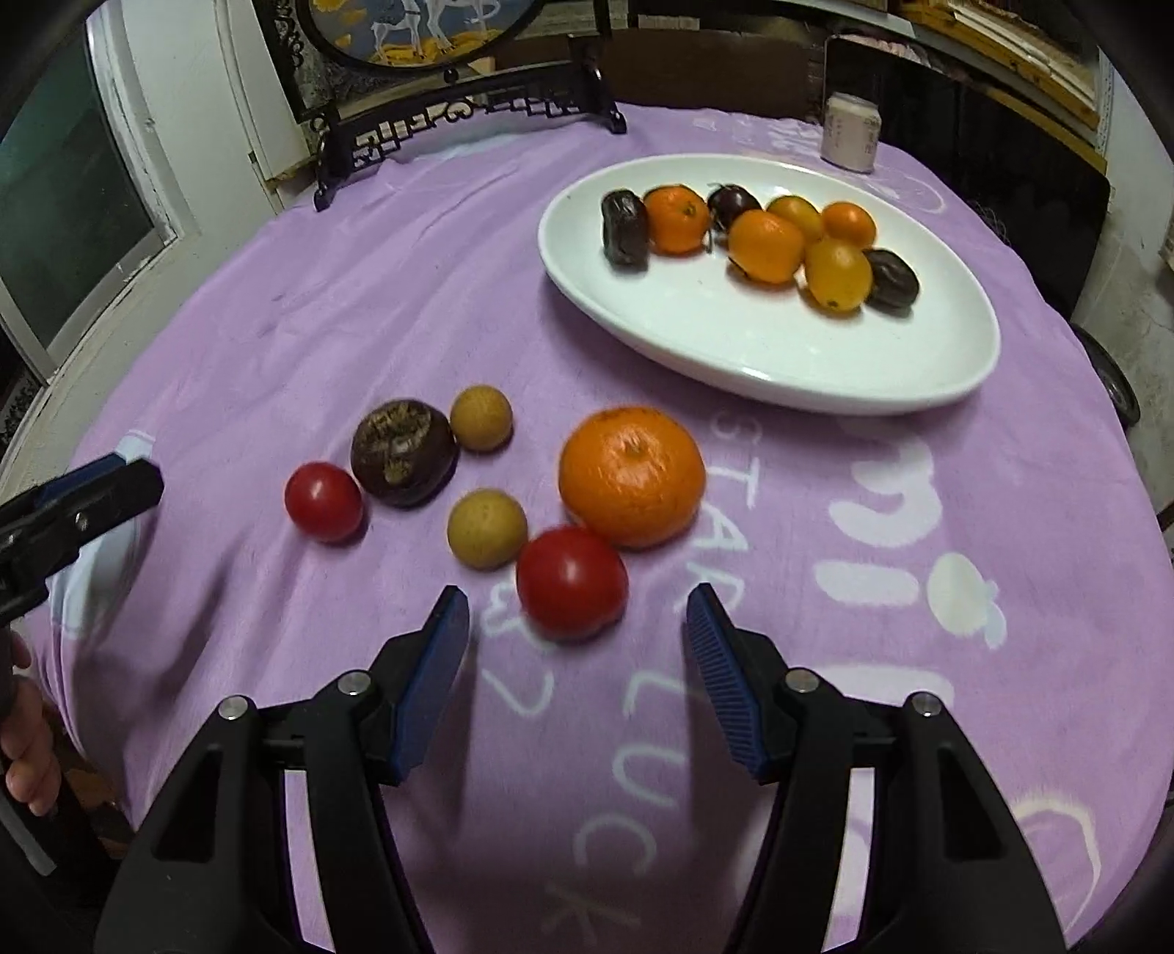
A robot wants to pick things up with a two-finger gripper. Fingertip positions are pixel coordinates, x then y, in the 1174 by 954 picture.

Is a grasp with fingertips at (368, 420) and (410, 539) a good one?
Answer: Yes

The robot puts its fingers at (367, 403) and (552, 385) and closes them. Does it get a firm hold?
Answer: No

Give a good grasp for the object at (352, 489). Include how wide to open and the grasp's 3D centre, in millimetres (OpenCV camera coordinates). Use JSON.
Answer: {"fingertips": [[346, 446], [406, 536]], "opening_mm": 57, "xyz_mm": [-80, 3, 160]}

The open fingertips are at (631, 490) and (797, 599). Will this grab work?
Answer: No

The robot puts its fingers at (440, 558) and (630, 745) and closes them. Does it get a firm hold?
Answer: No

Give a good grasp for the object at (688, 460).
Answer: [[528, 444], [702, 600]]

